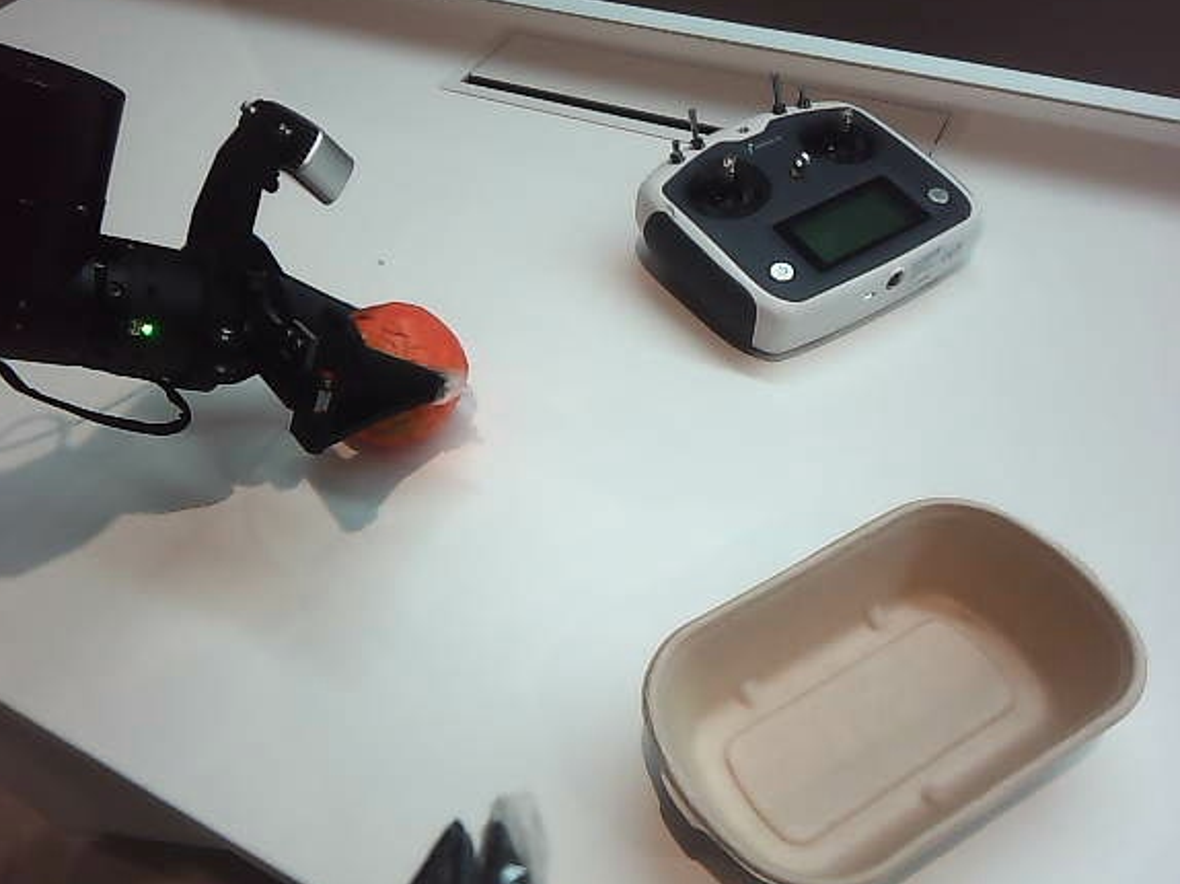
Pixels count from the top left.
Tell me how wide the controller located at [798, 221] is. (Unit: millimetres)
The physical width of the controller located at [798, 221] comes out to 158 millimetres.
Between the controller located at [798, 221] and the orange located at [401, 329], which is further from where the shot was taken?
Seen from the camera, of the orange located at [401, 329] and the controller located at [798, 221] the further one is the controller.
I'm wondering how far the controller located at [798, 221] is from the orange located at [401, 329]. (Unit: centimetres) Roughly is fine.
The orange located at [401, 329] and the controller located at [798, 221] are 24 centimetres apart.
